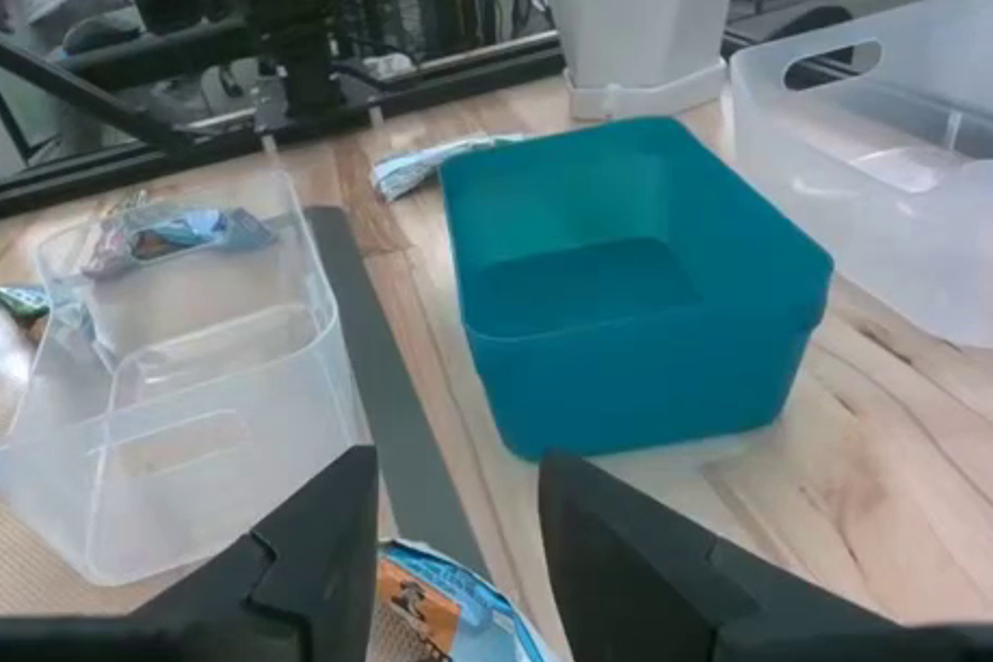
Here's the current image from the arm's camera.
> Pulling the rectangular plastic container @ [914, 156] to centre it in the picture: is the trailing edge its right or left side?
Right.
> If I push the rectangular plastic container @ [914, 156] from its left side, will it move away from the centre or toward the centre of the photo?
Away from the centre.
